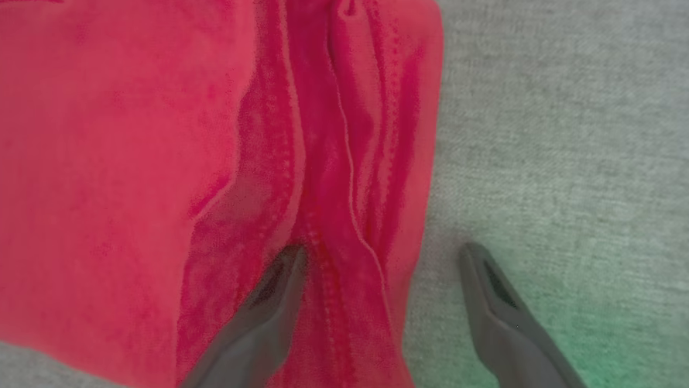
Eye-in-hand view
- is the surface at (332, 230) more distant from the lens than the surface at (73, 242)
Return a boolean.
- false
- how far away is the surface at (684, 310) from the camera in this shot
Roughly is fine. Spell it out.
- eight centimetres
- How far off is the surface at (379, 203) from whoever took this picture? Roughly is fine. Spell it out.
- ten centimetres
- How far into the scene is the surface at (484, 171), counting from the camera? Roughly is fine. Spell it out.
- ten centimetres
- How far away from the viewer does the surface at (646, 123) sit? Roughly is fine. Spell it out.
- nine centimetres
